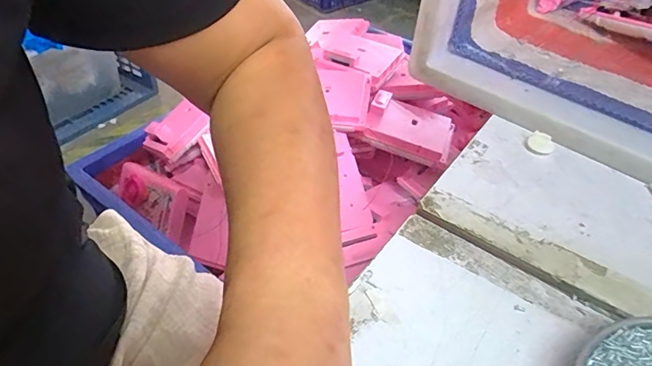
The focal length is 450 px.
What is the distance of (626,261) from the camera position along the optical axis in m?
0.32

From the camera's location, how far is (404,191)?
724 mm

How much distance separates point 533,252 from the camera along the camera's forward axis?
1.053ft

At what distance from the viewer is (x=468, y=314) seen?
292 millimetres

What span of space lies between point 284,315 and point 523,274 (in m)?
0.20

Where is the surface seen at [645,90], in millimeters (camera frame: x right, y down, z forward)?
(324, -94, 460)

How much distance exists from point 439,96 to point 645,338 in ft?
1.99

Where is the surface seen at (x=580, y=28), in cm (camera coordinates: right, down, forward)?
(32.7, -19.8, 58.2)

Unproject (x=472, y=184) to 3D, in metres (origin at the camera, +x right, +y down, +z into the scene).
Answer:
(0.120, 0.001, 0.371)

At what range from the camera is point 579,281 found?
304mm

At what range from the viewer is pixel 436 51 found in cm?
47.4

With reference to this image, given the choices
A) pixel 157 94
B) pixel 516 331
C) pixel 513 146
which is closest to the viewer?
pixel 516 331

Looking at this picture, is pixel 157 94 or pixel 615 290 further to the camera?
pixel 157 94

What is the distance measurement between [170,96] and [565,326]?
158.7 centimetres

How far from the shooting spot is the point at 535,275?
31.2 centimetres

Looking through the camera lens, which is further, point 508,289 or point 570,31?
point 570,31

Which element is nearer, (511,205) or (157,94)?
(511,205)

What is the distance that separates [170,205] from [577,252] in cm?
59.9

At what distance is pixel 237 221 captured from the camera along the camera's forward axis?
0.698 feet

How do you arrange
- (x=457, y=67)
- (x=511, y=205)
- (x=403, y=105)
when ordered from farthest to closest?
(x=403, y=105) > (x=457, y=67) > (x=511, y=205)

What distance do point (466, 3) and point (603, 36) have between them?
215mm

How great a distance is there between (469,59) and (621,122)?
0.16 metres

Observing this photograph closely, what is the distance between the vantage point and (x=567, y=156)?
40.7cm
